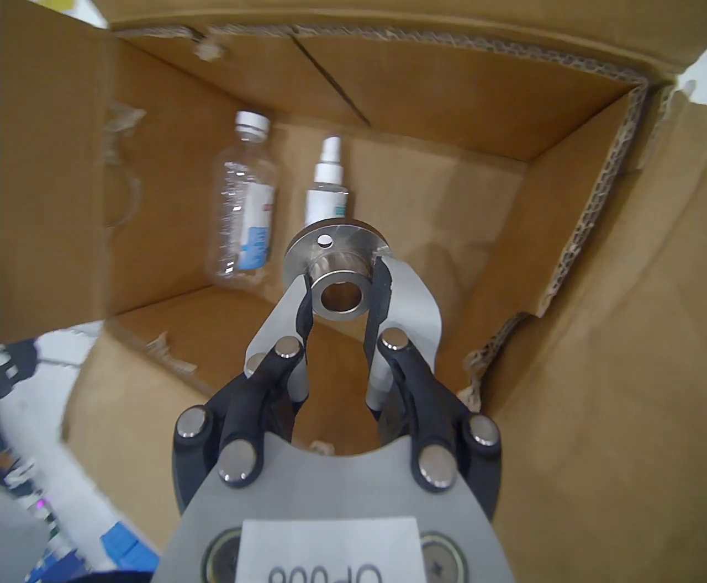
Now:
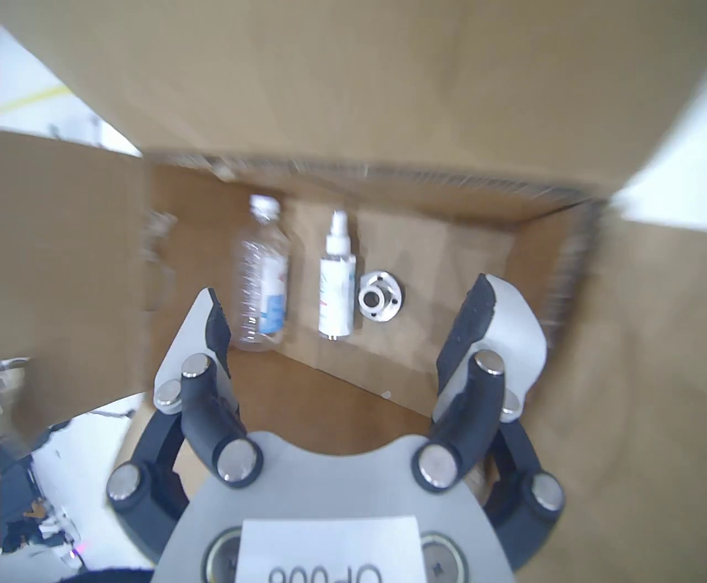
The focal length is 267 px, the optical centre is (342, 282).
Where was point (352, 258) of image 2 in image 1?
[344, 191]
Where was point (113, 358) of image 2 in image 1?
[68, 273]
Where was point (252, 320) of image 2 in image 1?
[230, 254]
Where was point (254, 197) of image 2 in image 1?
[241, 114]
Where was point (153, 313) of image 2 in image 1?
[115, 227]
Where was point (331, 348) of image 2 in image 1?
hidden
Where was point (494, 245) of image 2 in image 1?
[499, 185]
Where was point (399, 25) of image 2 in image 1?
out of view
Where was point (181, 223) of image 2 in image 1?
[152, 126]
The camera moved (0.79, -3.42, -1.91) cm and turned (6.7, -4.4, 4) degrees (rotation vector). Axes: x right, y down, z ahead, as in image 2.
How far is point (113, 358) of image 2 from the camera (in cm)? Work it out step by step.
Match in image 1: (68, 273)
Lens distortion: too large to triangulate
Depth ≈ 21.4 cm
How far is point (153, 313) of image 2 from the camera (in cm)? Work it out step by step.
Match in image 1: (115, 227)
Lens distortion: small
Corrected for the turn = (115, 227) rotated by (-6.7, 4.4, -4) degrees = (149, 275)
Disparity in y = 275 - 313 = -38 px
Pixels from centre = 275 - 282 = -7 px
Depth = (focal length * move down - pixels from centre * move ahead) / disparity = (267 * (-3.42) - (-7) * (-1.91)) / (-38) = (-913.14 - 13.37) / (-38) = -926.51 / (-38) = 24.4 cm
